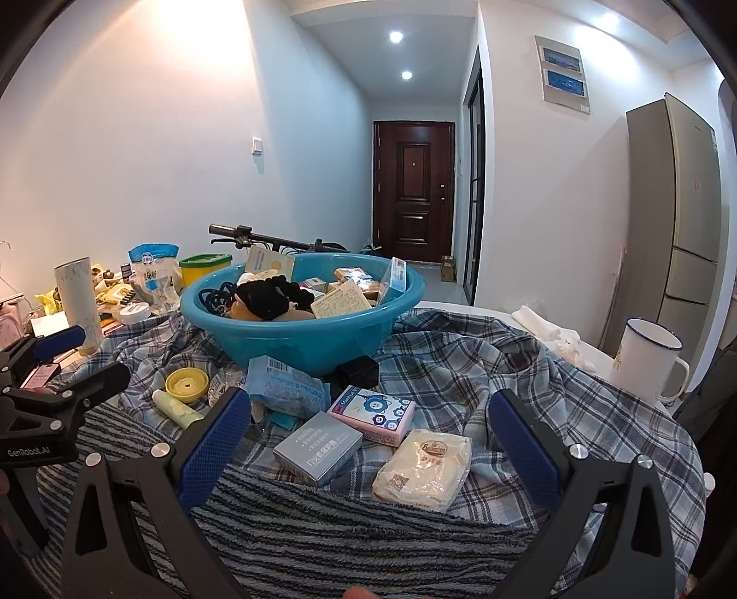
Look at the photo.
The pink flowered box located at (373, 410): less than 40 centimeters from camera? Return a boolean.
true

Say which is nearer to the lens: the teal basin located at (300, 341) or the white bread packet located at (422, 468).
white bread packet

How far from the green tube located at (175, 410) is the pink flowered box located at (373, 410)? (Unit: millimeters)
204

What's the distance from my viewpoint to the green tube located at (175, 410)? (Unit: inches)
9.0

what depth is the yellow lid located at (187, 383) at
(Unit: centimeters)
28.8

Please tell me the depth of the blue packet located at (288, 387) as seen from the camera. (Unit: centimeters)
23.7

